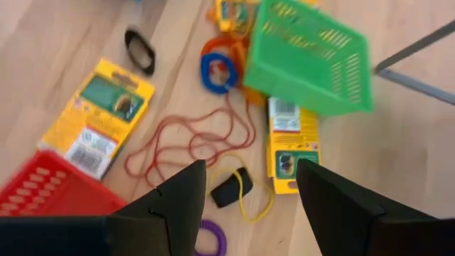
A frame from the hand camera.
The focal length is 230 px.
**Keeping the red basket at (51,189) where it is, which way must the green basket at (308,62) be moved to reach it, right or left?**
Left

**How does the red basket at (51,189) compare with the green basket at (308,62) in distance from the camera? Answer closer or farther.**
Closer

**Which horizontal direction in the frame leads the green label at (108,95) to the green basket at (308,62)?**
Right

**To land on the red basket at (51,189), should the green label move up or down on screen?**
Down

